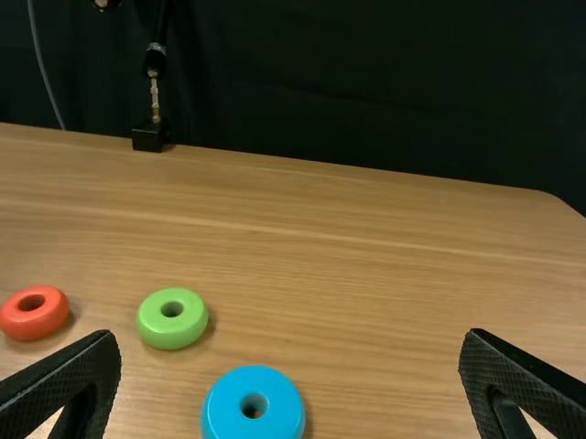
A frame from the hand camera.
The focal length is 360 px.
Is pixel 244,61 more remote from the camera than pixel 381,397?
Yes
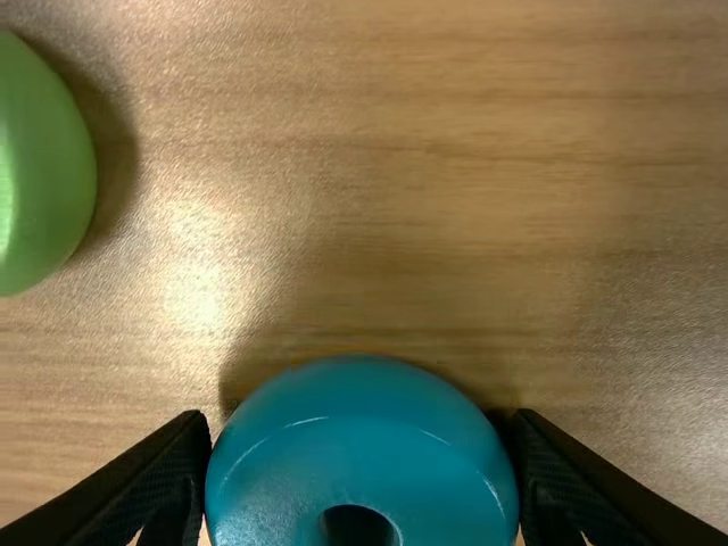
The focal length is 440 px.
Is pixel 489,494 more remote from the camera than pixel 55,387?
No
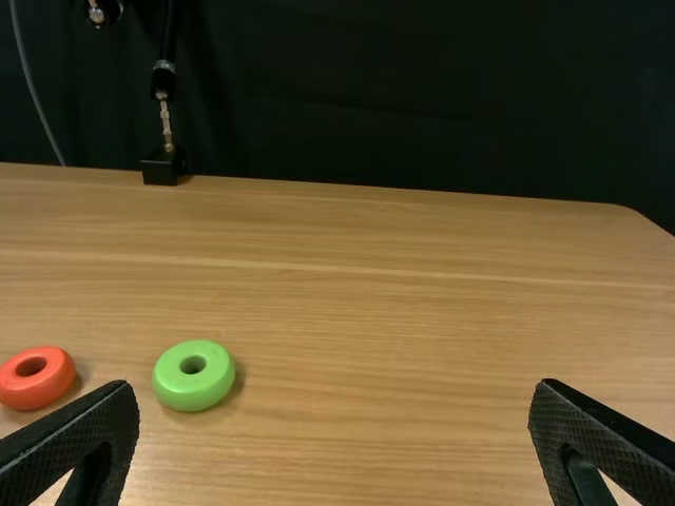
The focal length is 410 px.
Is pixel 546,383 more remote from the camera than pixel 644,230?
No
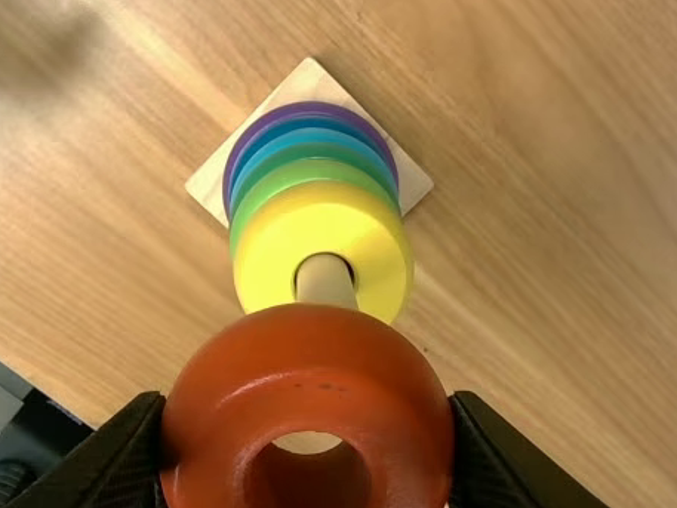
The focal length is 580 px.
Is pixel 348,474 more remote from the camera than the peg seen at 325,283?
No
